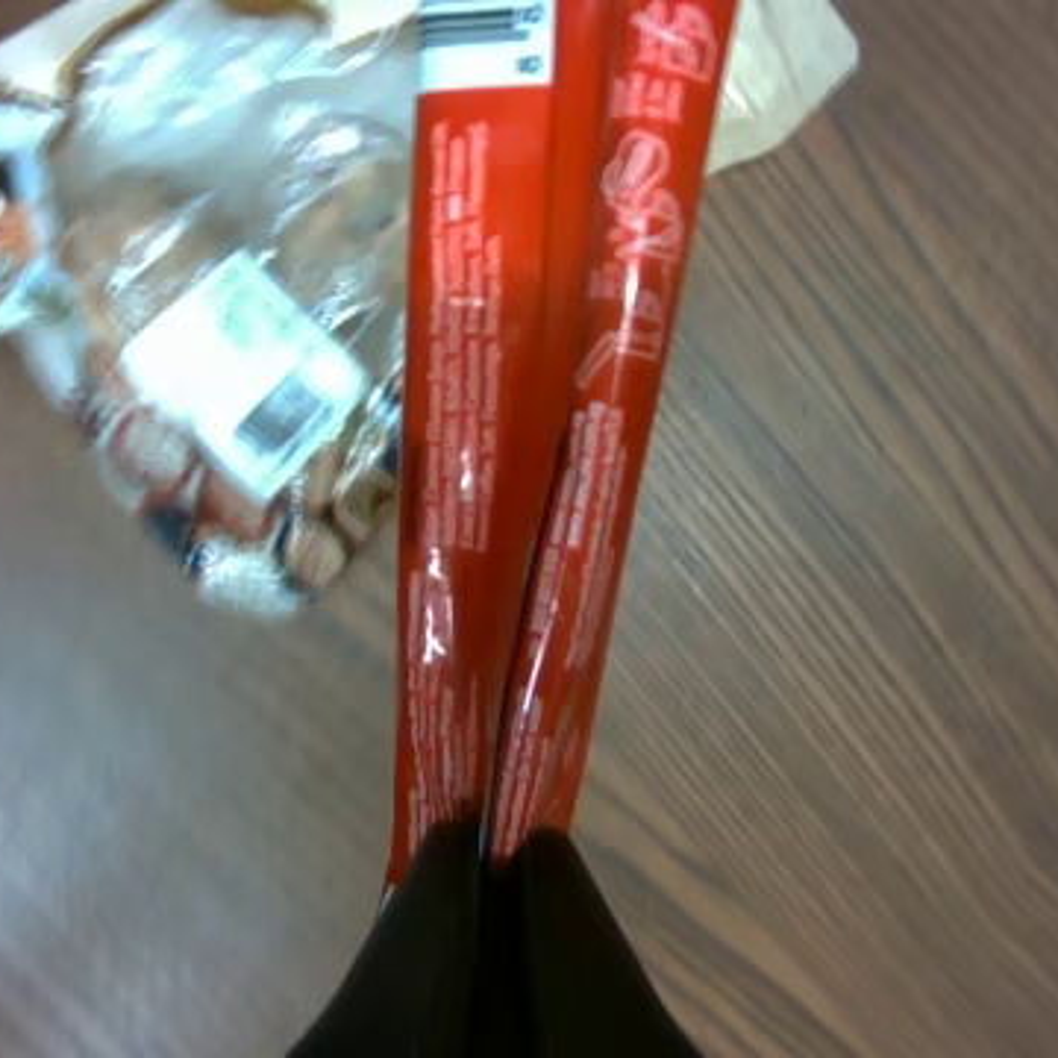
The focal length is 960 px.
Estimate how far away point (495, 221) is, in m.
0.08
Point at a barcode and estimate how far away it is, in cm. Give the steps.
Pixel: (295, 407)
Endpoints: (250, 450), (310, 390)
Apparent size = √((310 - 250)² + (450 - 390)²) = 85 px
Real size ≈ 2.1 cm
Distance = focal length × real size / apparent size = 960 × 2.1 / 85 = 23.7 cm
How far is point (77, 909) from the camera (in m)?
0.26
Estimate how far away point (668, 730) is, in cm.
26.4
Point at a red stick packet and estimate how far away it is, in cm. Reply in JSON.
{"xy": [674, 42], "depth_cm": 7.9}
